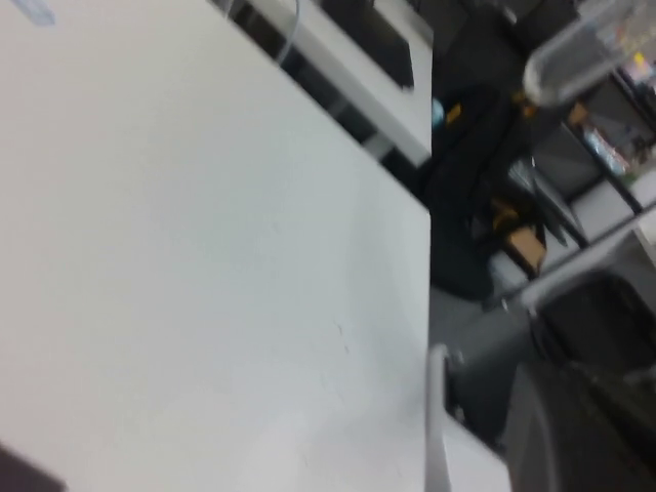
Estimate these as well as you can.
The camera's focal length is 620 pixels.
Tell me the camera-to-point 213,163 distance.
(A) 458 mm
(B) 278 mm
(A) 458 mm
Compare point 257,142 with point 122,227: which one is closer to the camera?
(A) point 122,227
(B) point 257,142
(A) point 122,227
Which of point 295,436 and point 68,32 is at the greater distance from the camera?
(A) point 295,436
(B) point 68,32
(B) point 68,32
